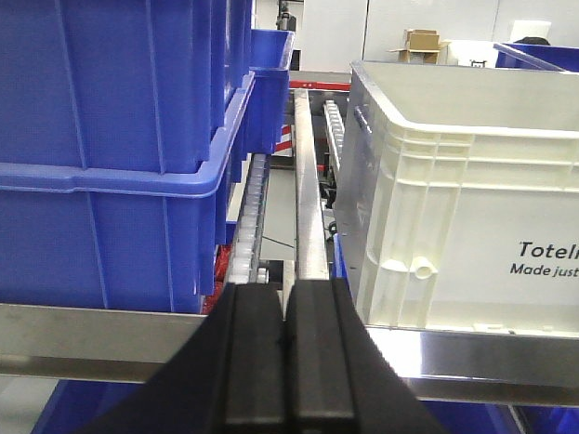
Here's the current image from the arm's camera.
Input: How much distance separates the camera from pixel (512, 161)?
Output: 0.367 m
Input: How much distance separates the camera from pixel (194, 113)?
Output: 0.380 m
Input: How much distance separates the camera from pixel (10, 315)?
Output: 0.454 m
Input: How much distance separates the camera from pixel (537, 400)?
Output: 0.481 m
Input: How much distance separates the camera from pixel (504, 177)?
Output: 0.380 m
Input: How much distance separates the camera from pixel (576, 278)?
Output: 0.434 m
